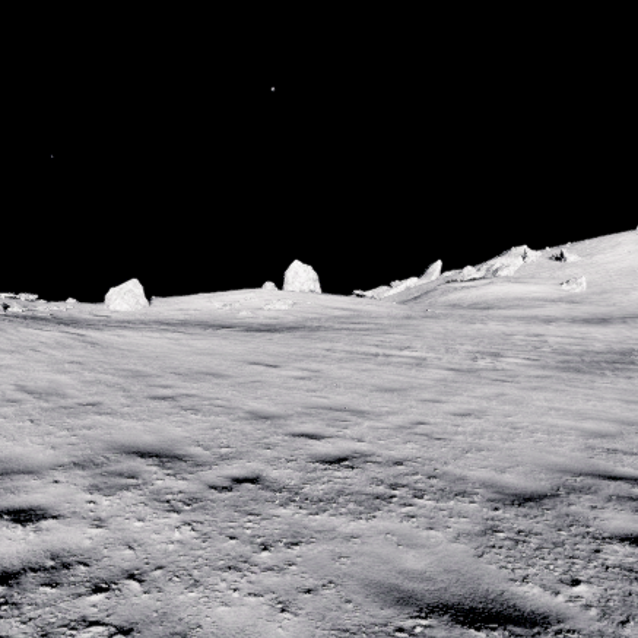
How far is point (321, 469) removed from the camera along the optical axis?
598 centimetres

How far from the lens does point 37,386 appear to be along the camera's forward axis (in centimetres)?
890

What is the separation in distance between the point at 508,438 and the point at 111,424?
21.1 ft

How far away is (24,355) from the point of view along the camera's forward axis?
38.5 ft

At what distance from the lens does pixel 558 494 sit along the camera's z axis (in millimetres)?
5817

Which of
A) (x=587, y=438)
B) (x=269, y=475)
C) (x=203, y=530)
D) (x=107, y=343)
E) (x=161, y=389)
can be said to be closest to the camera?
(x=203, y=530)

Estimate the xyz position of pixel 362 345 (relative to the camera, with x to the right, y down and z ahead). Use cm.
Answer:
(164, 110, 1928)

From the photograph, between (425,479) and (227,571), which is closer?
(227,571)

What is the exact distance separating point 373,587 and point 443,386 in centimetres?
923

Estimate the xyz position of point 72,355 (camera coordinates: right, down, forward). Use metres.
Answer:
(-7.01, 1.06, 12.47)

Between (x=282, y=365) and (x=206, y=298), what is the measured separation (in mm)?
25970

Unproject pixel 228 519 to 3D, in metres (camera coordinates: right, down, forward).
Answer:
(-0.90, 1.93, 4.45)

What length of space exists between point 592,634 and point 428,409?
6512 millimetres

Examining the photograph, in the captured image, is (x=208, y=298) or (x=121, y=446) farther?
(x=208, y=298)

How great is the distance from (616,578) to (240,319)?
27.2 m

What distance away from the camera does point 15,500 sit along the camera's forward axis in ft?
14.3

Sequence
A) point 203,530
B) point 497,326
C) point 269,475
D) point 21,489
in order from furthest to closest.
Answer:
point 497,326, point 269,475, point 21,489, point 203,530

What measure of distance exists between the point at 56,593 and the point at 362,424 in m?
5.77

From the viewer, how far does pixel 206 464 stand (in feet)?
18.9

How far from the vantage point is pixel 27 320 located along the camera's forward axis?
17.7 m

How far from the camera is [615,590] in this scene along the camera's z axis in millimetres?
3824

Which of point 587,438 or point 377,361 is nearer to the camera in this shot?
point 587,438

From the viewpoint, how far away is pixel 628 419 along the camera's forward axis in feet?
33.5
